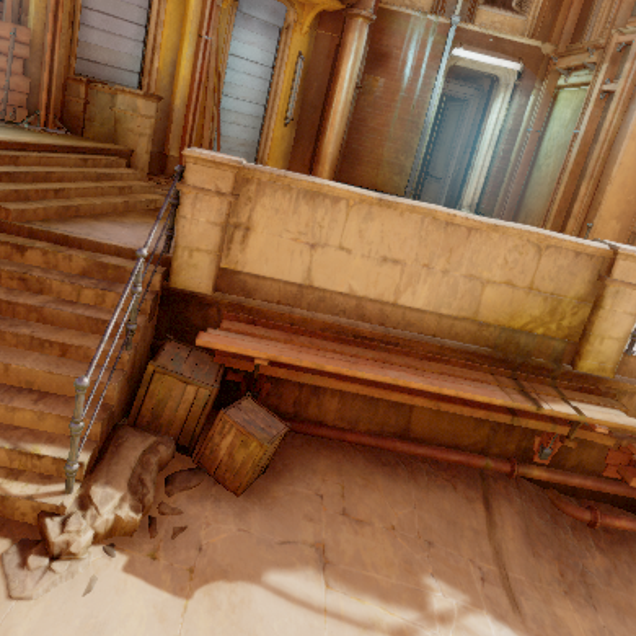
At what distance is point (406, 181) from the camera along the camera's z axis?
41.4 ft

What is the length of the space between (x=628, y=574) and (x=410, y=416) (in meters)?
3.02

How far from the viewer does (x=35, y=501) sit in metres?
3.97

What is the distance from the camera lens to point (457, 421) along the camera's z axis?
21.0ft

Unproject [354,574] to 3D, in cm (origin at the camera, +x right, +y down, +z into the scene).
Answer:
(32, 226, 487)

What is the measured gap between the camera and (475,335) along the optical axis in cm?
612

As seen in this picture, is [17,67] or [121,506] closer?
[121,506]

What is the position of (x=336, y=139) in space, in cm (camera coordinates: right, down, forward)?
(42, -409, 1156)

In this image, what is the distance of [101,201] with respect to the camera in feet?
22.4

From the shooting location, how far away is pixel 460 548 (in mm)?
5708

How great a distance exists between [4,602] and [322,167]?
1004cm

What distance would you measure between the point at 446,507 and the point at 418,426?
36.3 inches

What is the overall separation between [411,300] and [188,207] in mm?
2675

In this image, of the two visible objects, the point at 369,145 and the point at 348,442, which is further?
the point at 369,145

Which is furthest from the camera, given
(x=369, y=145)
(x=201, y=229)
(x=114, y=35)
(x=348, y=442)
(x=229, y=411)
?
(x=369, y=145)

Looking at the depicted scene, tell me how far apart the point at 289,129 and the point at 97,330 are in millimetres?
8381

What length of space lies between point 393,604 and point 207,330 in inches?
120

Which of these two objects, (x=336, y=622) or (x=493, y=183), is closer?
(x=336, y=622)

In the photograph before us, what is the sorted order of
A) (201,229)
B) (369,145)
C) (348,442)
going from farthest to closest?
(369,145) > (348,442) > (201,229)

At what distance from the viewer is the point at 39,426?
14.5ft

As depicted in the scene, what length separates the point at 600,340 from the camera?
6.08 metres

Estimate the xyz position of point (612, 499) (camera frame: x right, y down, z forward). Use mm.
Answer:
(3688, 2243, 6849)

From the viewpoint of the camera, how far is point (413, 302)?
19.6 ft
